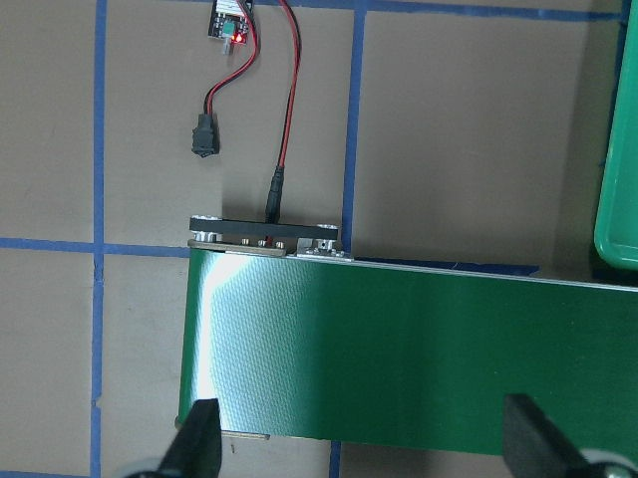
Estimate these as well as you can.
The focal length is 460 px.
the green tray at pixel (616, 221) lateral offset from the jaws: right: 26.2 centimeters
Image vertical correction to aim the gripper at the green tray at pixel (616, 221): up
range to the green tray at pixel (616, 221): 43.2 centimeters
